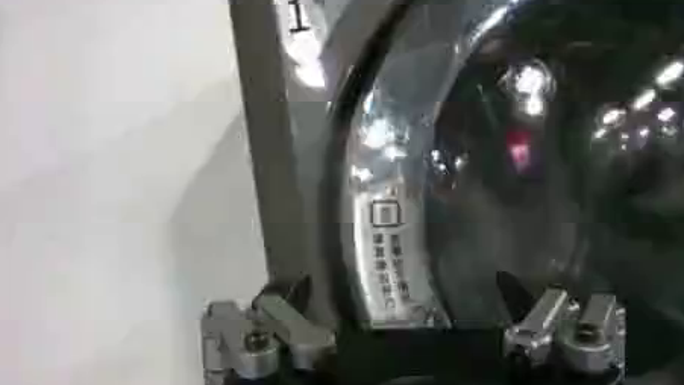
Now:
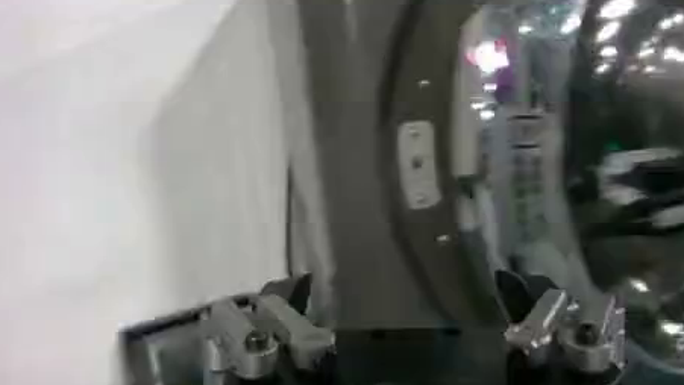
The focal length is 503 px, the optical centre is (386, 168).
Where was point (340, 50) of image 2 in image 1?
[280, 134]
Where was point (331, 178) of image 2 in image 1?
[277, 264]
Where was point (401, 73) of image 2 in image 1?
[343, 153]
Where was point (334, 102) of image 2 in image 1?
[277, 186]
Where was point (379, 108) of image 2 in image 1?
[322, 190]
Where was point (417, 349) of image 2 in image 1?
on the gripper
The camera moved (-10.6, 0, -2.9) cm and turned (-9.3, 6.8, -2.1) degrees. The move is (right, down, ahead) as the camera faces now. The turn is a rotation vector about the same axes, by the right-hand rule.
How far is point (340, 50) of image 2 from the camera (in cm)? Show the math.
Match in image 1: (280, 134)
Lens distortion: small
Without the rotation = (280, 134) rotated by (9.3, -6.8, 2.1) degrees = (215, 42)
Disparity in x = 215 - 340 = -125 px
Pixels from centre = 215 - 386 = -171 px
Depth = (focal length * move right - pixels from centre * move ahead) / disparity = (503 * (-10.6) - (-171) * (-2.9)) / (-125) = (-5331.8 - 495.9) / (-125) = -5827.7 / (-125) = 46.6 cm
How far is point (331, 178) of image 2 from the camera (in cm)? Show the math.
Match in image 1: (277, 264)
Lens distortion: small
Without the rotation = (277, 264) rotated by (9.3, -6.8, 2.1) degrees = (213, 178)
Disparity in x = 213 - 331 = -118 px
Pixels from centre = 213 - 386 = -173 px
Depth = (focal length * move right - pixels from centre * move ahead) / disparity = (503 * (-10.6) - (-173) * (-2.9)) / (-118) = (-5331.8 - 501.7) / (-118) = -5833.5 / (-118) = 49.4 cm
